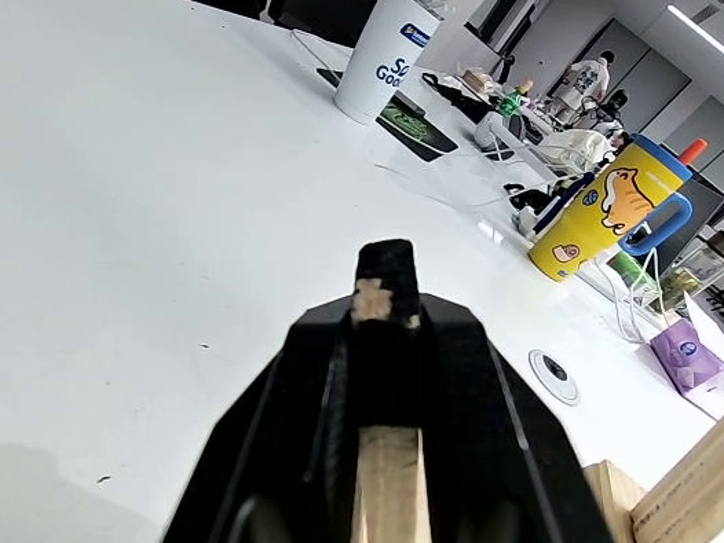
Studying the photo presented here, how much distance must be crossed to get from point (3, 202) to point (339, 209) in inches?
8.79

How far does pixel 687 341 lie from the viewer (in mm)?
561

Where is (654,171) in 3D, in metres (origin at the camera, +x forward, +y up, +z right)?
(0.487, 0.121, 0.352)

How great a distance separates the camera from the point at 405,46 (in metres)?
0.539

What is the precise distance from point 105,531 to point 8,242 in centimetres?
12.5

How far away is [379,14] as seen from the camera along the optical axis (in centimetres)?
53.3

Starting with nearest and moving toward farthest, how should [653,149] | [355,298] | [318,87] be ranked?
[355,298] → [653,149] → [318,87]

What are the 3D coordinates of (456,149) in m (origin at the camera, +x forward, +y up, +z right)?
(0.858, 0.254, 0.196)

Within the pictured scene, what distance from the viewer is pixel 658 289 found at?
2.366 ft

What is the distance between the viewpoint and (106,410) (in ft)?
0.505

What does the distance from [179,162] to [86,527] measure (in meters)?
0.221

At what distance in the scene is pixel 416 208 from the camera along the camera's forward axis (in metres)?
0.473

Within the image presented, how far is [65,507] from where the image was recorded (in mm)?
128

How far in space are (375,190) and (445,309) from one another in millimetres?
374

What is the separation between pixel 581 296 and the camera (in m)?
0.603

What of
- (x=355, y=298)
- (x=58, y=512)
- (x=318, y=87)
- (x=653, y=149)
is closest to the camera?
(x=355, y=298)

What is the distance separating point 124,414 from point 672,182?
59.0 centimetres

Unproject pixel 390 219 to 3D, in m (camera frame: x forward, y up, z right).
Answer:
(0.413, 0.052, 0.028)

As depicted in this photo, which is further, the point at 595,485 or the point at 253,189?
the point at 253,189

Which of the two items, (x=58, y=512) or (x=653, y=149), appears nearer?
(x=58, y=512)

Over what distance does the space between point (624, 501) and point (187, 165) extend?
350mm

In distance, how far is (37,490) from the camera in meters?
0.128
